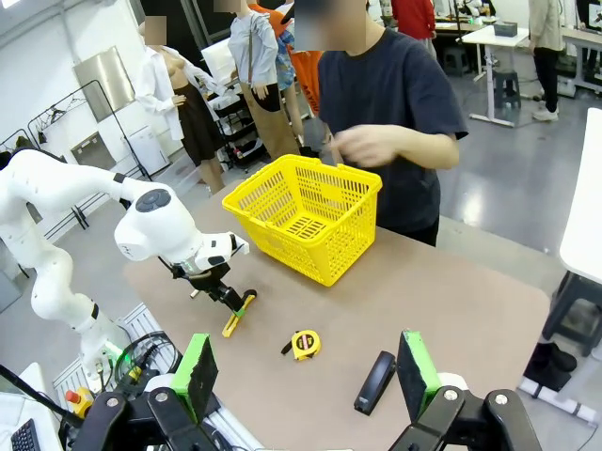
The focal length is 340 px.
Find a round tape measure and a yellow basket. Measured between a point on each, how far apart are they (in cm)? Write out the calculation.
Round tape measure: pixel (303, 345), depth ≈ 68.4 cm
Yellow basket: pixel (324, 268), depth ≈ 74.1 cm
Offset across the image ≈ 16.4 cm
Depth offset = 74.1 − 68.4 = 5.7 cm
Straight-line distance = √(offset across the image² + depth offset²) = √(16.4² + 5.7²) = 17.4 cm
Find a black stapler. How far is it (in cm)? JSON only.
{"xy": [375, 381], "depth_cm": 55.2}
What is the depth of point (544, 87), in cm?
257.7
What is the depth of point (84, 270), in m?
2.903
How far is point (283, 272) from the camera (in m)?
0.886
